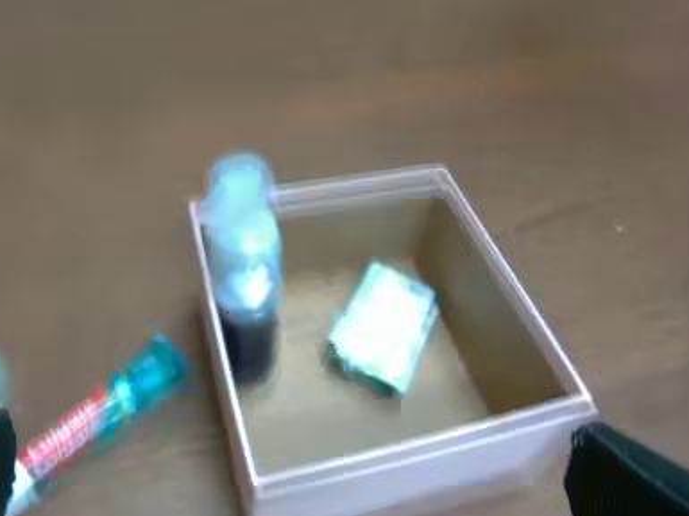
Relative to the dark bottle @ (240, 271), the green-and-white packet @ (382, 325) is, in the camera's directions, 3.7 in to the right, 1.7 in down and 3.1 in forward.
Horizontal move in the image needed to bring the toothpaste tube to the green-and-white packet: right.
The vertical direction in the picture that takes the toothpaste tube to the dark bottle is up.
